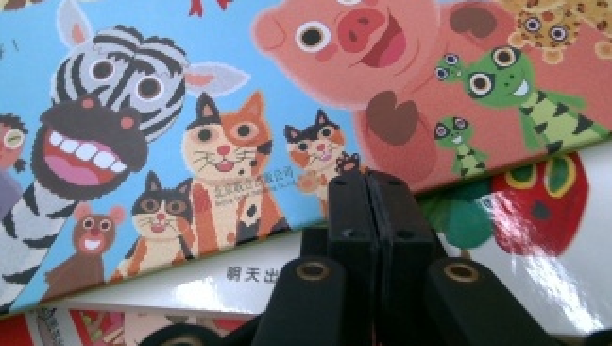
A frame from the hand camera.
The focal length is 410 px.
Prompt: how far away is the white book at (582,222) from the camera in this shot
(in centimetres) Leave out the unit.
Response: 10.3

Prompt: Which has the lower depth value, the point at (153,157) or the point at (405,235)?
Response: point at (405,235)

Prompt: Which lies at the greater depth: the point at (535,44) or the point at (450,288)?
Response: point at (535,44)

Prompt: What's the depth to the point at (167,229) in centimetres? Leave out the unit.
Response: 11.0

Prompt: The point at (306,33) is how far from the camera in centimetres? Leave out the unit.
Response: 10.3

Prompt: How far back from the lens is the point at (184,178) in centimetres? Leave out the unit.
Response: 9.9

